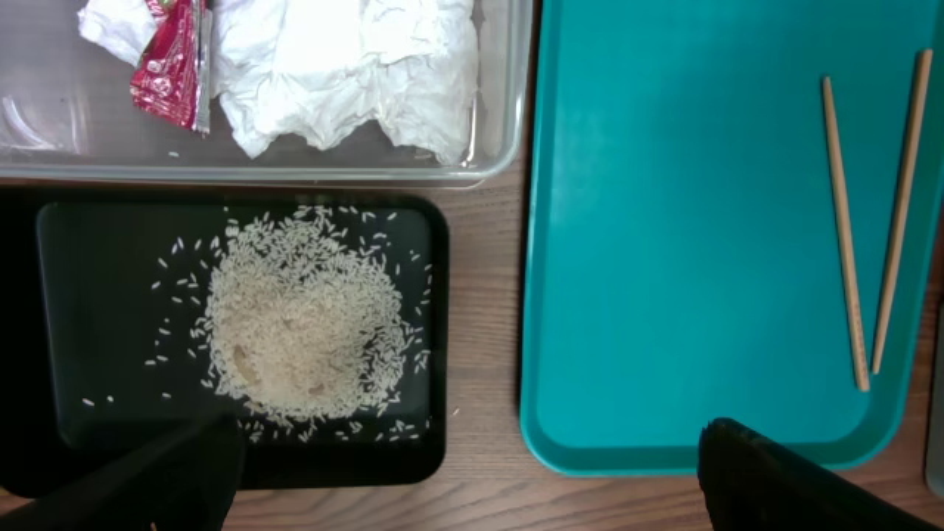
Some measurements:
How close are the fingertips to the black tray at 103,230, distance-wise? 0.320 metres
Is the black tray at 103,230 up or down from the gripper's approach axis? down
